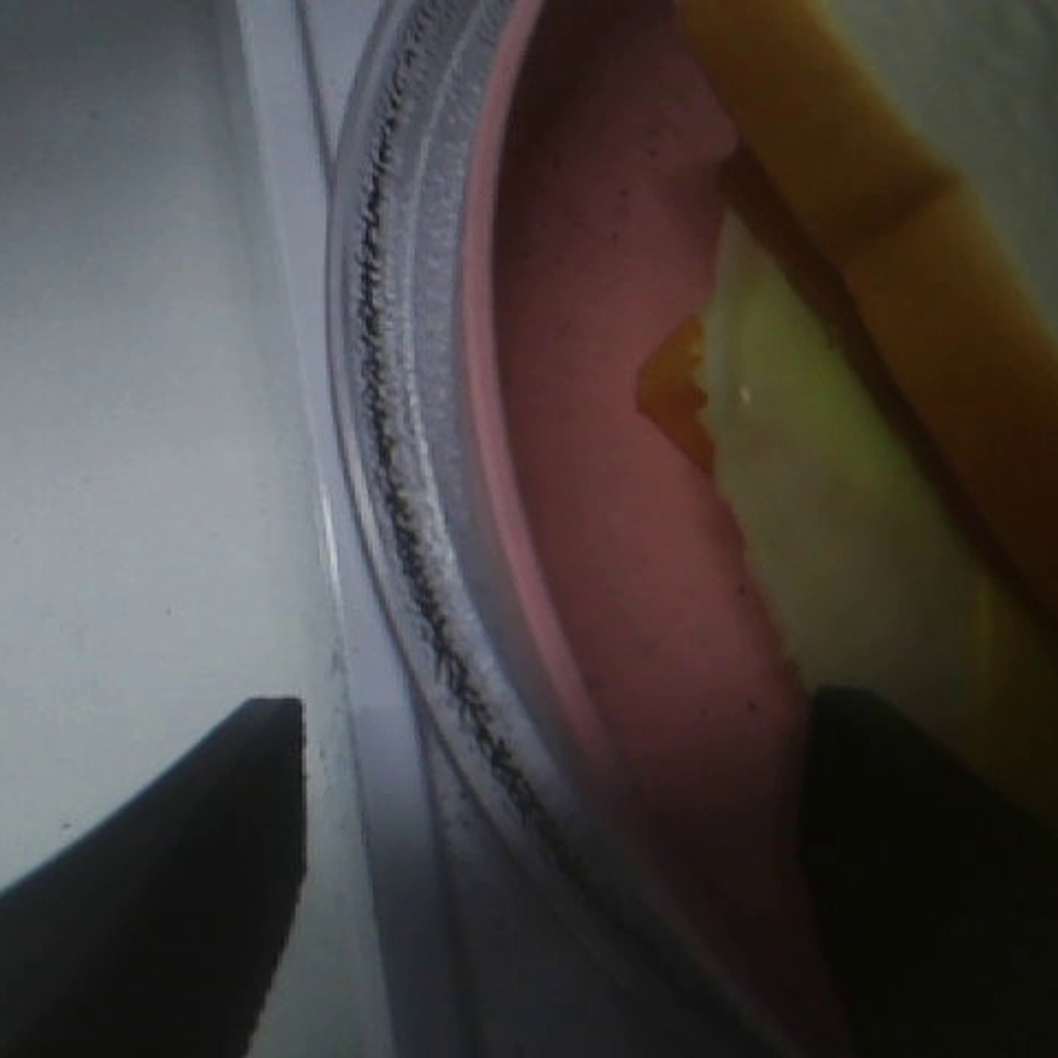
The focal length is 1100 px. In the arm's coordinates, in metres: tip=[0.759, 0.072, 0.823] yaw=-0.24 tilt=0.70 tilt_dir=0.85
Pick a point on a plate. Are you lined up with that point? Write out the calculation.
Plate: at (598, 441)
Going straight down, the gripper lands at: (514, 775)
Error right in the picture: about 0.012 m
Error up in the picture: about 0.043 m
Picture right, in the arm's axes = (cos(yaw), sin(yaw)) = (cos(-0.24), sin(-0.24)) = (0.971, -0.238)
Picture up, in the arm's axes = (-sin(yaw), cos(yaw)) = (0.238, 0.971)
Move = error right * picture right + error up * picture up = 0.012 * (0.971, -0.238) + 0.043 * (0.238, 0.971) = (0.022, 0.039) m
Target = tip + move = (0.759, 0.072) + (0.022, 0.039) = (0.781, 0.111) m
Length of the move = sqrt(0.022^2 + 0.039^2) = 0.045 m
Lined up (within 0.02 m)? 0.045 >= 0.02, so no
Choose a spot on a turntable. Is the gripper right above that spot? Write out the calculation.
Turntable: at (413, 552)
Going straight down, the gripper lands at: (514, 775)
Error right in the picture: about -0.012 m
Error up in the picture: about 0.027 m
Picture right, in the arm's axes = (cos(yaw), sin(yaw)) = (cos(-0.24), sin(-0.24)) = (0.971, -0.238)
Picture up, in the arm's axes = (-sin(yaw), cos(yaw)) = (0.238, 0.971)
Move = error right * picture right + error up * picture up = -0.012 * (0.971, -0.238) + 0.027 * (0.238, 0.971) = (-0.005, 0.029) m
Target = tip + move = (0.759, 0.072) + (-0.005, 0.029) = (0.754, 0.101) m
Length of the move = sqrt((-0.005)^2 + 0.029^2) = 0.029 m
Lined up (within 0.02 m)? 0.029 >= 0.02, so no
